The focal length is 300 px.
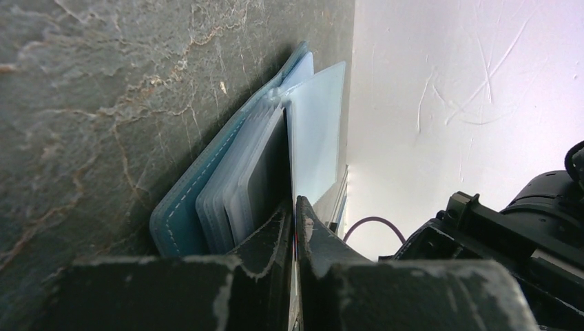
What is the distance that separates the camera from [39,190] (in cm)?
5.3

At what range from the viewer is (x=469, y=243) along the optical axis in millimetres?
163

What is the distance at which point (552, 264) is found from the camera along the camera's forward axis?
0.457ft

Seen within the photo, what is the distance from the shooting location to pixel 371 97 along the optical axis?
0.585 m

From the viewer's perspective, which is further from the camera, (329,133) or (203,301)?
(329,133)

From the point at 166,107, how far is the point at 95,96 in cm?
2.2

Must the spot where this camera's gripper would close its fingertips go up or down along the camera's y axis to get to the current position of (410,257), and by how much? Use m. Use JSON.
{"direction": "down", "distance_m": 0.034}

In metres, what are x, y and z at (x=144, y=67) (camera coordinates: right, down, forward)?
(-0.038, -0.024, 0.074)

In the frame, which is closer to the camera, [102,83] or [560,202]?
[102,83]

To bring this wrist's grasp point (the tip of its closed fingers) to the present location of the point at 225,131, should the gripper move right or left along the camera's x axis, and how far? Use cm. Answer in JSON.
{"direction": "left", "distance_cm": 2.4}

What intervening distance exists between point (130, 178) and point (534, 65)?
24.90 inches

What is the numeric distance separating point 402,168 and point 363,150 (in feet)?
0.294

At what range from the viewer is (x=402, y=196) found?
0.646 metres

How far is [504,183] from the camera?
574mm

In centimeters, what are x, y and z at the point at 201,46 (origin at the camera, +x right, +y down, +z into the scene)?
(-3.1, -3.9, 9.6)

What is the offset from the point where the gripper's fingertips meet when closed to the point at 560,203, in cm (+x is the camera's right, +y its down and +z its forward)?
(16.8, 0.4, 3.6)

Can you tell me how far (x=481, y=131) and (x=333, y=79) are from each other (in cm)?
50.1

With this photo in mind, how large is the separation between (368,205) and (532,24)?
43.6 centimetres

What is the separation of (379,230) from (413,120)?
265mm

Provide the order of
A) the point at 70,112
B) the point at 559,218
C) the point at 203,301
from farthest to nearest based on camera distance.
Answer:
the point at 559,218
the point at 70,112
the point at 203,301

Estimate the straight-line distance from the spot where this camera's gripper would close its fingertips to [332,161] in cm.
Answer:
5.9

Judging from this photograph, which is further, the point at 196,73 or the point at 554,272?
the point at 554,272

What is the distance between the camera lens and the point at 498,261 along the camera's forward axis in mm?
152

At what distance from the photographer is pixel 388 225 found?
675 mm

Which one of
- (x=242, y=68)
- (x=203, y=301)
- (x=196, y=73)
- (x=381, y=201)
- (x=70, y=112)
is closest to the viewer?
(x=203, y=301)

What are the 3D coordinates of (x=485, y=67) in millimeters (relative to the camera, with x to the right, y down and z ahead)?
(328, -172, 514)

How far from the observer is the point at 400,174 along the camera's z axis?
628 millimetres
